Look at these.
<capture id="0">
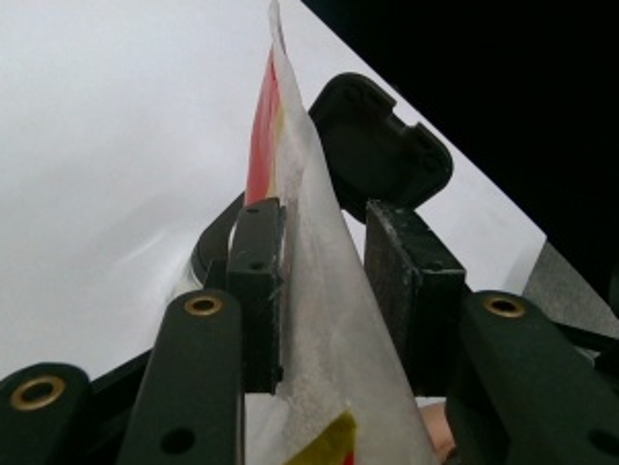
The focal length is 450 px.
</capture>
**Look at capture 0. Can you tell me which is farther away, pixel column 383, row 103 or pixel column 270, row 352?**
pixel column 383, row 103

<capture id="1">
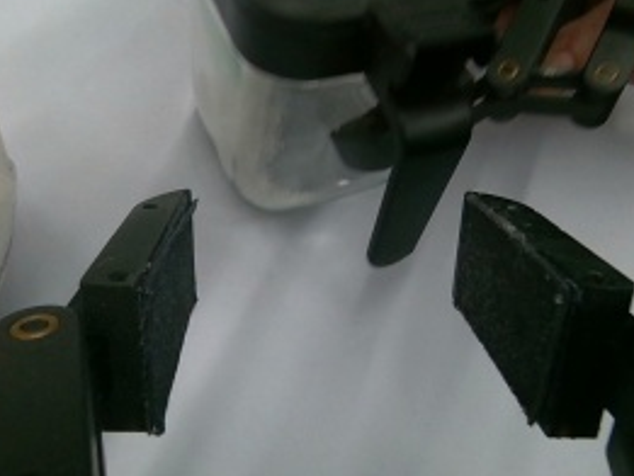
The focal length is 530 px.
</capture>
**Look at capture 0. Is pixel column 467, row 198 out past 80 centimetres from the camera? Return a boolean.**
false

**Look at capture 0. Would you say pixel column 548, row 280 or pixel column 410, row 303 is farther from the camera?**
pixel column 548, row 280

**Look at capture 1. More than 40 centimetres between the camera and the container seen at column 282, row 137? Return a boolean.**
false

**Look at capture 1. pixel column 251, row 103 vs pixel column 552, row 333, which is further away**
pixel column 251, row 103

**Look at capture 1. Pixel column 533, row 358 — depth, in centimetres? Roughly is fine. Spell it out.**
eight centimetres

